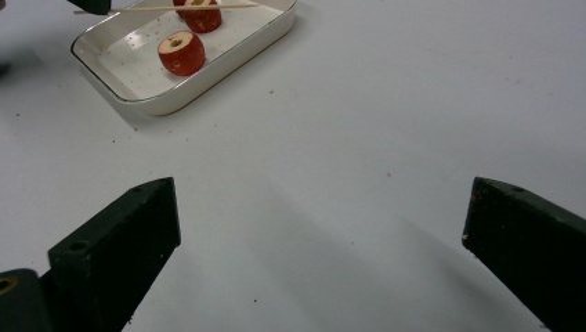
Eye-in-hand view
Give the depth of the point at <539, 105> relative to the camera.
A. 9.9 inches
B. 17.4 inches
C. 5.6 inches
C

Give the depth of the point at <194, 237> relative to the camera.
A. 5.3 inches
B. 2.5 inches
A

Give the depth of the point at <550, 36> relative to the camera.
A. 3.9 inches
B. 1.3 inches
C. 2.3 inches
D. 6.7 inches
D

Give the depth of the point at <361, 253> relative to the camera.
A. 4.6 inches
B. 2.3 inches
A

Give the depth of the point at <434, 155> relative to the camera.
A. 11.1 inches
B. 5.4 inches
B

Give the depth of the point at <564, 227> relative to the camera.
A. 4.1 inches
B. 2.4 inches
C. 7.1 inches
B

